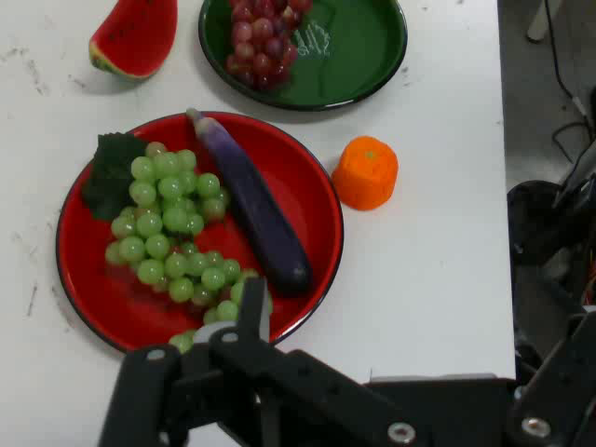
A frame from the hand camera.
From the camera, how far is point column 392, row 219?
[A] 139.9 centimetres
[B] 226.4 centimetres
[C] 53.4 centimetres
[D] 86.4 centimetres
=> [C]
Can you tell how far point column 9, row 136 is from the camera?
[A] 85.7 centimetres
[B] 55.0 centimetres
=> [B]
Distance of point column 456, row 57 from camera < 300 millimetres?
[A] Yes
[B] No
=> [B]
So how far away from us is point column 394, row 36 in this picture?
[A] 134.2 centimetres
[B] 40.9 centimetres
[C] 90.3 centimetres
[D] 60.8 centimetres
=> [D]
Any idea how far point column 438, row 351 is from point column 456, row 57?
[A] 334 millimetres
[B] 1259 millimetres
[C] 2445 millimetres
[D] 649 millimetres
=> [A]
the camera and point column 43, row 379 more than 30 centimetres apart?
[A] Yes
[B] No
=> [A]
